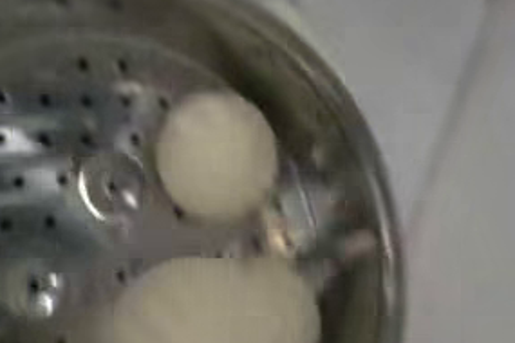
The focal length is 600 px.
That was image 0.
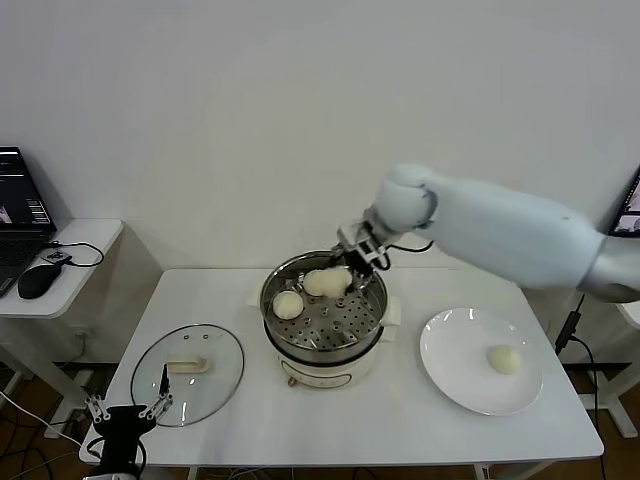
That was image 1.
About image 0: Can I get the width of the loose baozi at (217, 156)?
72 millimetres.
